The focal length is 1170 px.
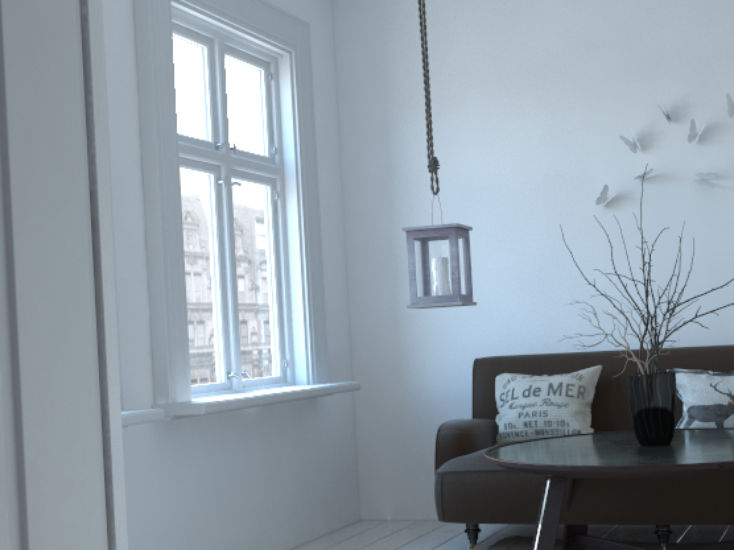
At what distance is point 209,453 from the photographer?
190 inches

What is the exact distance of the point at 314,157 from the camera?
582 cm

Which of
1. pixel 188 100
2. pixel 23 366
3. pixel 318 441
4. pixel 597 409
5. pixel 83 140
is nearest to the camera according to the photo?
pixel 23 366

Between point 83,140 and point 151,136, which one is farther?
point 151,136

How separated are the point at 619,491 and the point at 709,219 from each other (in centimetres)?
154

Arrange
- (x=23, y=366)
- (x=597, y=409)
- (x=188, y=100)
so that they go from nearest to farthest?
(x=23, y=366) → (x=188, y=100) → (x=597, y=409)

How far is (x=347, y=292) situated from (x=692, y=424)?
202 cm

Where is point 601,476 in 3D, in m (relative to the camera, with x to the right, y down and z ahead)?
(0.77, 0.66, 3.77)

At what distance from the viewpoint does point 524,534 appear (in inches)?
212

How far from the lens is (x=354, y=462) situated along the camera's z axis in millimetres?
6140

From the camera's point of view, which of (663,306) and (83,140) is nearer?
(83,140)

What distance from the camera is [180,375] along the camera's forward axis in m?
4.56

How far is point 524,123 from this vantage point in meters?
5.86

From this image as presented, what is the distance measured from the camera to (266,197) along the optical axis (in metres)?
5.62

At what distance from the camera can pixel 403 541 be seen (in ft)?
17.8

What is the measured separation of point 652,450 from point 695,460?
1.28ft

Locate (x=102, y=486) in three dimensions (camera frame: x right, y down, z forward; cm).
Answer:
(-52, 41, 231)

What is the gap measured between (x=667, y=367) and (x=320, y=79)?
2.30 metres

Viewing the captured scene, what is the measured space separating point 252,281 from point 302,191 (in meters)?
0.54

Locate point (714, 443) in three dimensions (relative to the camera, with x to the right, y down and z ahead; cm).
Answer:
(128, 62, 422)

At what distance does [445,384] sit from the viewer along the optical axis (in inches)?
236

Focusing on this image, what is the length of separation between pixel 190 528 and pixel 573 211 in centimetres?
243

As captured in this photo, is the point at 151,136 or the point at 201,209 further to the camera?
the point at 201,209
